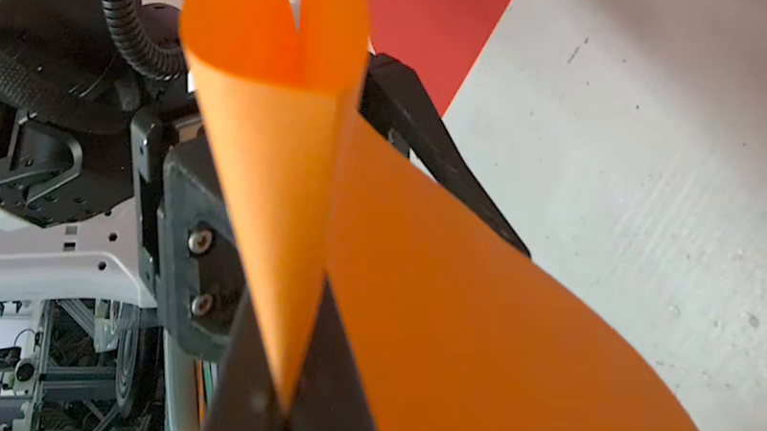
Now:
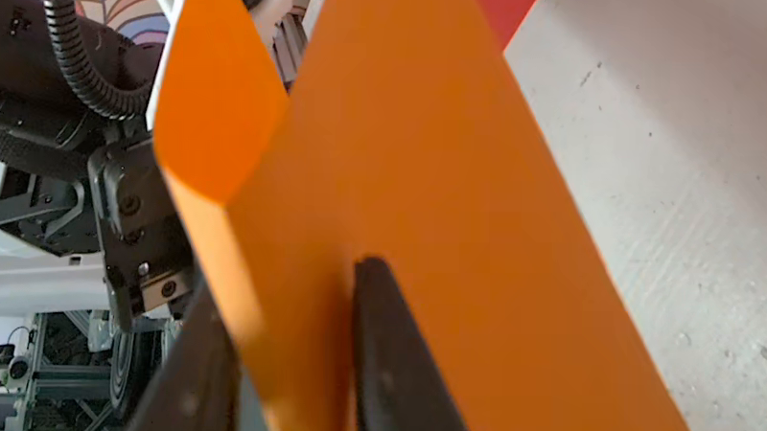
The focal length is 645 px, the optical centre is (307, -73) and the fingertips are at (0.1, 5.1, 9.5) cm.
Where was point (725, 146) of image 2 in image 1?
[712, 114]
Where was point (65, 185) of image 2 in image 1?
[55, 144]
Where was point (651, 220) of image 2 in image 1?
[639, 194]
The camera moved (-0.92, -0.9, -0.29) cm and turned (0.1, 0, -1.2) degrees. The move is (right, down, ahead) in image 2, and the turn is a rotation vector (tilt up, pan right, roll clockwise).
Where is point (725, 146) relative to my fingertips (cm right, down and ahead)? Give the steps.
In image 1: (712, 114)
Lens distortion: small, but non-square pixels can throw off triangulation
Depth ≈ 27.1 cm
Right of the camera ≈ 17.6 cm
Down from the camera ≈ 8.6 cm
Offset = (right, down, depth) − fingertips = (17.6, 8.6, 27.1) − (0.1, 5.1, 9.5) = (17.5, 3.5, 17.6) cm
Is that point where the fingertips would close? no
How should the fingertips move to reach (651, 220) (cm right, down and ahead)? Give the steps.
In image 1: (639, 194)
Lens distortion: small, but non-square pixels can throw off triangulation
Depth ≈ 29.5 cm
Right of the camera ≈ 15.8 cm
Down from the camera ≈ 12.6 cm
Offset = (right, down, depth) − fingertips = (15.8, 12.6, 29.5) − (0.1, 5.1, 9.5) = (15.7, 7.5, 20.0) cm
Is that point where the fingertips would close? no
